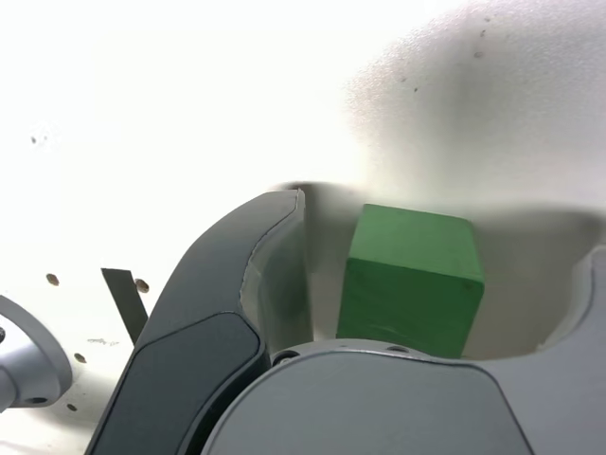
I want to know how far pixel (452, 209) is from the camera. Answer in a sentence.
That's 5.3 inches.

Where in the image do you see a narrow black strip, and how far from the camera (in inches)?
(124, 300), 8.2 inches

Tell me how far into the scene pixel (26, 250) sits, measured from the camera. Answer in a sentence.
Its depth is about 8.3 inches.

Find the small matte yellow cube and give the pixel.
I can't tell, because I don't see any small matte yellow cube.

At which pixel can you see a green cube, and how far away, in inches?
(409, 282), 4.3 inches

